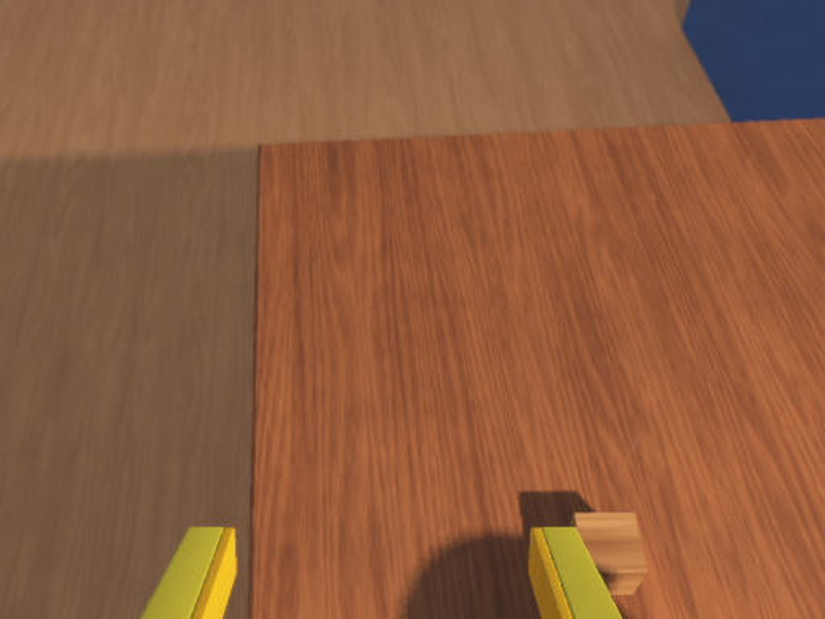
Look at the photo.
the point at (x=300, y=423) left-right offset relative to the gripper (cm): 3.5 left
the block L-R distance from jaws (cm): 7.9 right
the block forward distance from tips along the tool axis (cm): 10.1
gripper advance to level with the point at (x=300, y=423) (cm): 16.6
